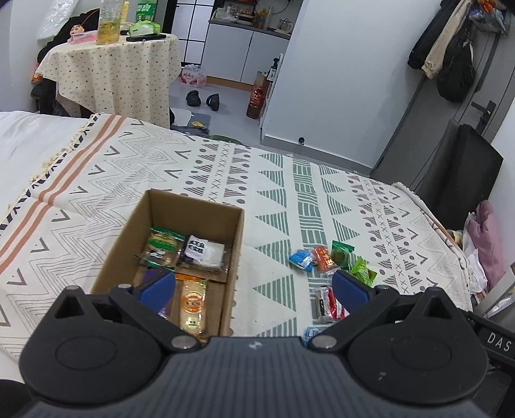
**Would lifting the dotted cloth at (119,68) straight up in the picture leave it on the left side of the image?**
yes

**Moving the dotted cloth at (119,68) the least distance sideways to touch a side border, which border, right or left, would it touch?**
left

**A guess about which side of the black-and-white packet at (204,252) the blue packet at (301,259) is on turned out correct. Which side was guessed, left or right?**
right

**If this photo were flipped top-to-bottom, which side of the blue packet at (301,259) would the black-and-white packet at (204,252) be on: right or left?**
left

